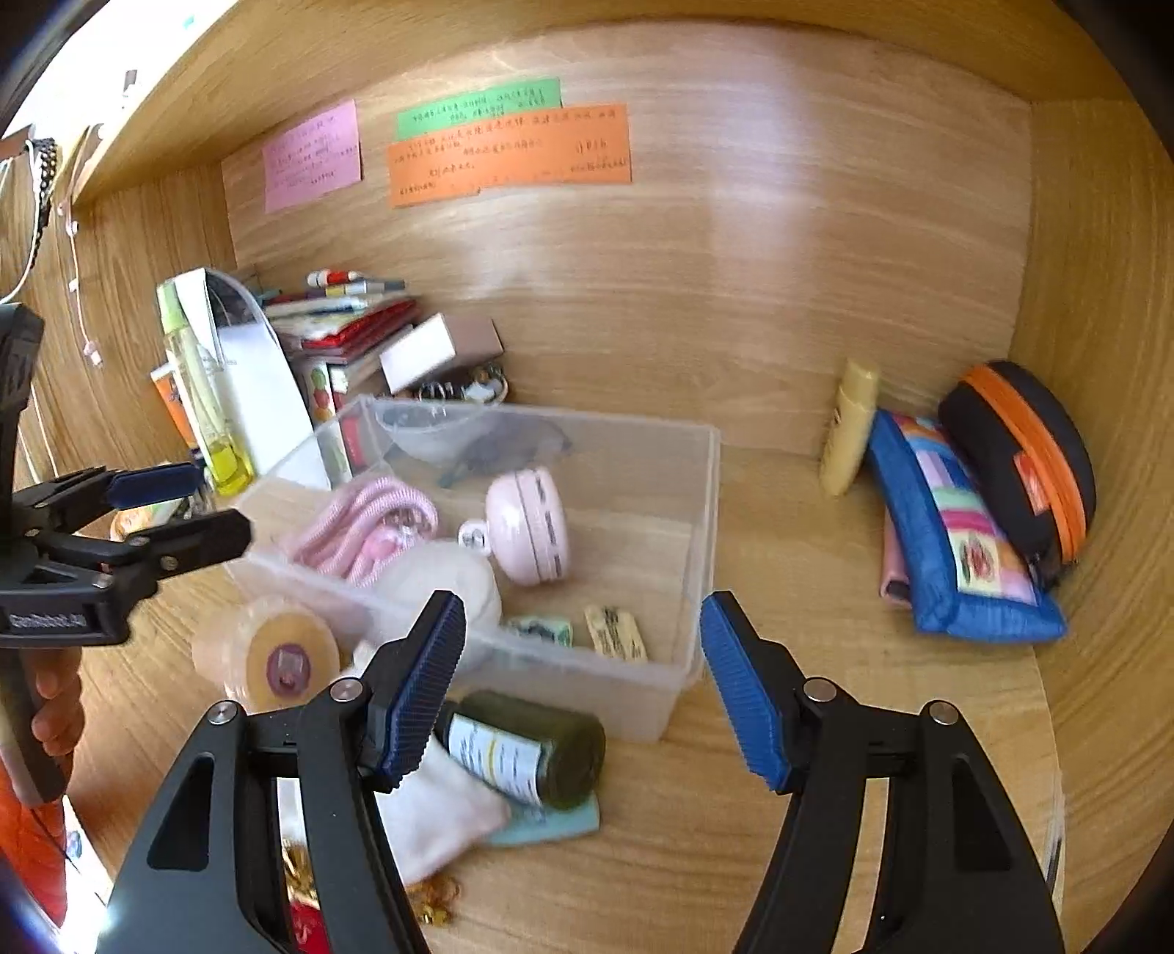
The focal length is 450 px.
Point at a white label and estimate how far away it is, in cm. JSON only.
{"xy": [499, 756], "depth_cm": 13.7}
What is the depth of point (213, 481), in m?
0.359
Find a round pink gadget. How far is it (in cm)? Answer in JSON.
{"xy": [523, 528], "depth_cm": 21.3}
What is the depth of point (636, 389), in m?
0.360
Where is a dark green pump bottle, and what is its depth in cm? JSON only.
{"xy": [536, 753], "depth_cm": 13.3}
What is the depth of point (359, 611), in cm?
17.1
